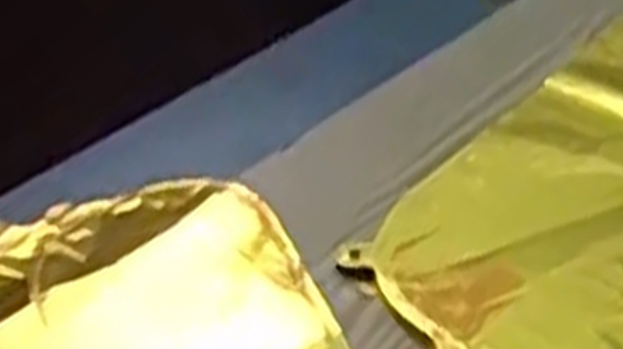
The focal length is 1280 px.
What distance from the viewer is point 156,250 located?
0.57 metres

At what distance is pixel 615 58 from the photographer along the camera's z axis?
667 millimetres

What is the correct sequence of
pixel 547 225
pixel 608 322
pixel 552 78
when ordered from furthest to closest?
pixel 552 78 → pixel 547 225 → pixel 608 322

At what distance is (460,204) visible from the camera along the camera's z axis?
56.8 centimetres

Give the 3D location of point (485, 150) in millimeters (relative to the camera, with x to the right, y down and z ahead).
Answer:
(82, -11, 604)

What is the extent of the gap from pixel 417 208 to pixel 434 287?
63mm

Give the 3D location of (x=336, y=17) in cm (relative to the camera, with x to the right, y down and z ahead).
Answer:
(1.6, -9.4, 78.6)

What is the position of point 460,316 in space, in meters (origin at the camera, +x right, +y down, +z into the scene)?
(0.059, 0.056, 0.504)

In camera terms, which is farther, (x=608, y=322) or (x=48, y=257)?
(x=48, y=257)

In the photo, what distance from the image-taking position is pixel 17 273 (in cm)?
58.4

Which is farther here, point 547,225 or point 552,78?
point 552,78

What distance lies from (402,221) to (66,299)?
0.482 feet

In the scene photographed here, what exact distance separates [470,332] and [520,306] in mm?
28

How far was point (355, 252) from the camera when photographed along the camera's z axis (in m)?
0.54

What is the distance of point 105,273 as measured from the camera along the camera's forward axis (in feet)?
1.85

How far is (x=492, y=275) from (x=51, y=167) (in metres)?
0.26

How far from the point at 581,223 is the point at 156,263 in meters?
0.18

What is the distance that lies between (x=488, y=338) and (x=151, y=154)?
0.27 m

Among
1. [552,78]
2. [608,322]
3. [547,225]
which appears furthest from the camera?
[552,78]

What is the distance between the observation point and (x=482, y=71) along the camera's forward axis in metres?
0.66

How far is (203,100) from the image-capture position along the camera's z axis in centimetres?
72.4

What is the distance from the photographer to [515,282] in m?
0.52
